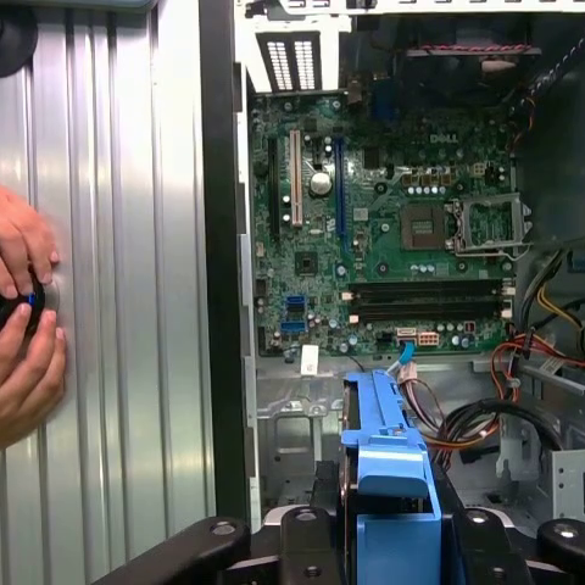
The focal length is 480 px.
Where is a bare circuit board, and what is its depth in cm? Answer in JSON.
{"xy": [379, 216], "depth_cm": 45.1}
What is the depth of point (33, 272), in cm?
43.7
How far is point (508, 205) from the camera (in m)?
0.450
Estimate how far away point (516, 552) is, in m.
0.093
